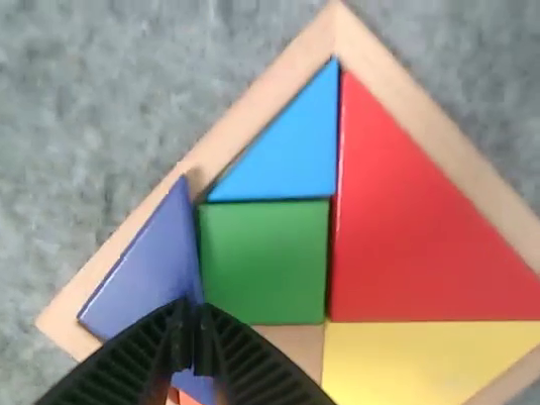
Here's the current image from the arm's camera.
Please work out how wide the green square is.
Options: 2.1 cm | 5.8 cm | 9.8 cm | 3.5 cm
3.5 cm
the depth at the green square?
Options: 7.5 cm | 4.5 cm | 12.6 cm | 2.7 cm
12.6 cm
